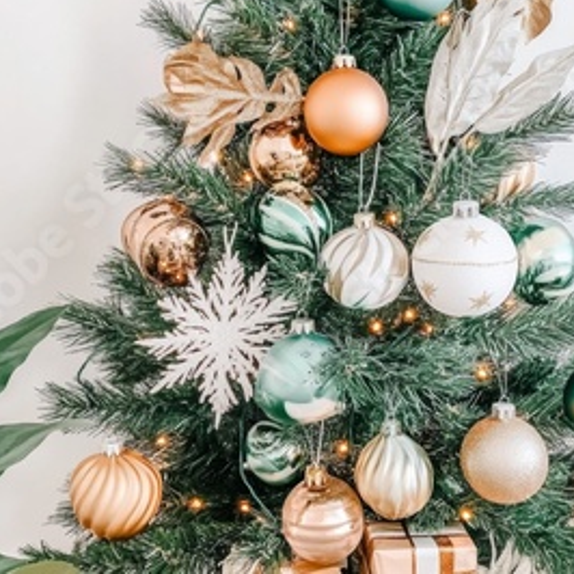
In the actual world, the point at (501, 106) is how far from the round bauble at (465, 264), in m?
0.126 m.
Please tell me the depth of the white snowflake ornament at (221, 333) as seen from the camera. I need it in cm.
107.1 cm.
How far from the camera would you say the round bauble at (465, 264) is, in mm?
1004 mm.
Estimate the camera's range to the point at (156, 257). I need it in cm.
108.7 cm.
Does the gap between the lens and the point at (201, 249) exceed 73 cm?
Yes.
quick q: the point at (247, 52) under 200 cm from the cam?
Yes.
